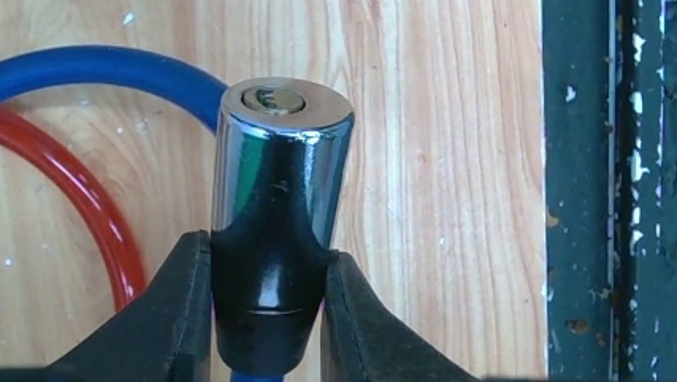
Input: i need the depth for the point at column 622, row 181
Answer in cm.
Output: 26.2 cm, roughly.
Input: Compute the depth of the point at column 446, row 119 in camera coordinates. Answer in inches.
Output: Estimated at 9.8 in.
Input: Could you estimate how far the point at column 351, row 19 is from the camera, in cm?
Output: 24.1 cm, roughly.
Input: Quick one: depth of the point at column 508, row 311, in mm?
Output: Roughly 263 mm from the viewpoint.
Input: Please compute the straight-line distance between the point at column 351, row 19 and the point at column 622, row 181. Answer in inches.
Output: Looks like 4.6 in.
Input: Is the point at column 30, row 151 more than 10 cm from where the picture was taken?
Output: yes
